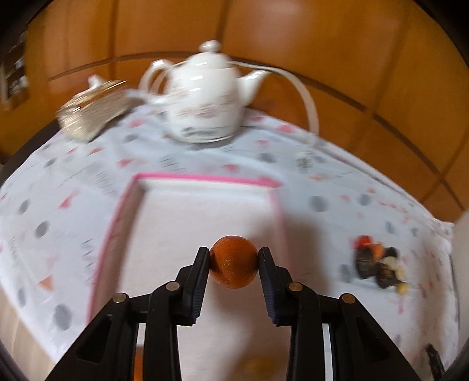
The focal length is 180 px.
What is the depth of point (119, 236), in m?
0.171
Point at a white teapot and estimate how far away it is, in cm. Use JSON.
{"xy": [210, 97], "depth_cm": 24.6}
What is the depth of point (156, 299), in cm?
6.2
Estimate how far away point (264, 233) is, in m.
0.216
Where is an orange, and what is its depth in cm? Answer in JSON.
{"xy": [233, 261], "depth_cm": 10.9}
